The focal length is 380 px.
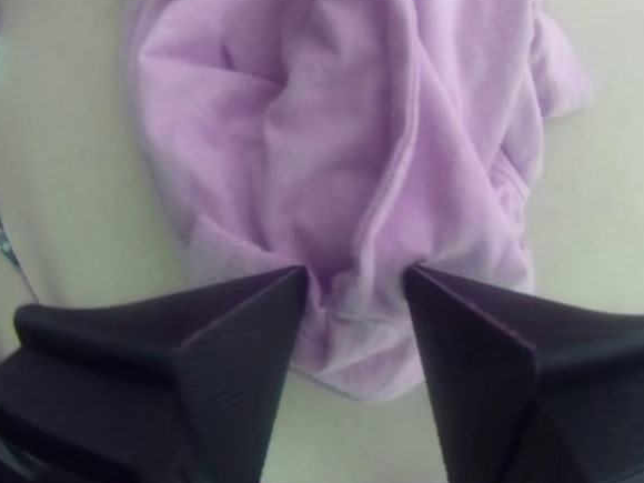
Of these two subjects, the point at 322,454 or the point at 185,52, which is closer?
the point at 185,52

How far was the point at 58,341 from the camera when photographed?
43mm

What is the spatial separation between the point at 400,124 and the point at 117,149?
0.182 meters

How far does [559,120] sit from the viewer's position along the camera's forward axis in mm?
135

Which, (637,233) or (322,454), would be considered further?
(322,454)

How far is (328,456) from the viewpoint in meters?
0.211

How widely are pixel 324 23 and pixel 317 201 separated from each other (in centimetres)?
5.1

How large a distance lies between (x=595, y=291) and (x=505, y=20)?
13.1 centimetres

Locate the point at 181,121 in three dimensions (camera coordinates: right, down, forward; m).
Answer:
(-0.052, -0.041, 0.127)

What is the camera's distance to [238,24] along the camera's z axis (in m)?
0.128

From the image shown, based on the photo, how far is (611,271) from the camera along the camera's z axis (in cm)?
14.3

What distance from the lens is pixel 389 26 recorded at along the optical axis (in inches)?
3.48

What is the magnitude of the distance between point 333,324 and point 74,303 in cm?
23.8

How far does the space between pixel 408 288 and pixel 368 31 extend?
71 mm

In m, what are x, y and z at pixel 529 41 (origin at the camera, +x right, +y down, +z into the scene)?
(0.070, -0.066, 0.103)

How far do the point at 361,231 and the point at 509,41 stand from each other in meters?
0.081

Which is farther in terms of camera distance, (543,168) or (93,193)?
(93,193)

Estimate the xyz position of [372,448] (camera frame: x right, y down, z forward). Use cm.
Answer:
(2.6, 12.4, 20.1)

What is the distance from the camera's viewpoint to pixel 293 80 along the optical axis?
0.105m

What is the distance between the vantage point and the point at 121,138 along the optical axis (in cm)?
19.9

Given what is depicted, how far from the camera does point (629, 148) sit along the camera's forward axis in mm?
128

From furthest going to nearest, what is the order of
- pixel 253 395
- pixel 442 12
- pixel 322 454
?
pixel 322 454
pixel 442 12
pixel 253 395

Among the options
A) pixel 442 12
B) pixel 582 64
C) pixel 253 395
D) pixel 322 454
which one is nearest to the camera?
pixel 253 395
